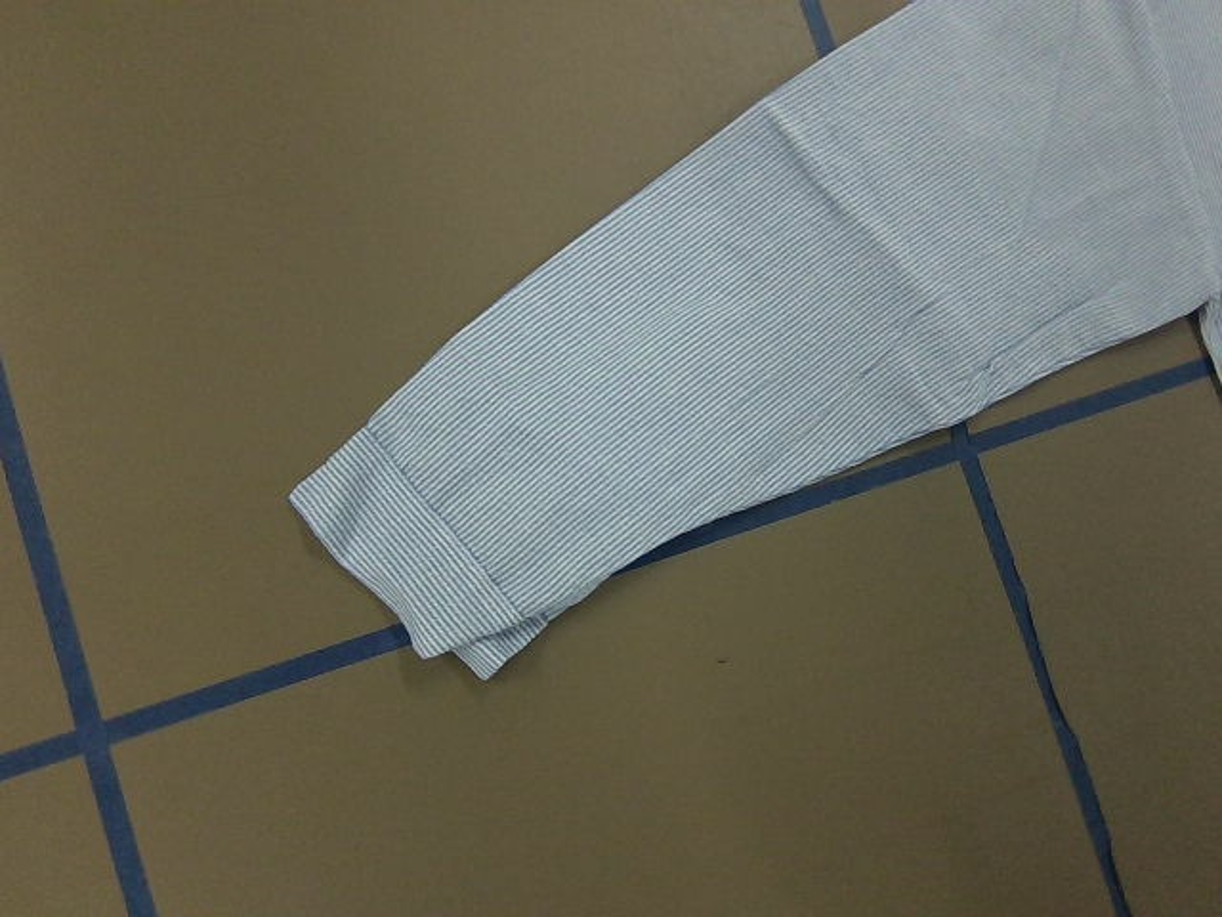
The cuff at <358, 501> has a width of 4.1 cm.
The longest measurement of the cuff at <358, 501> is around 9.8 cm.
Of the cloth at <969, 201> and the cuff at <358, 501>, the one sitting further away is the cloth.
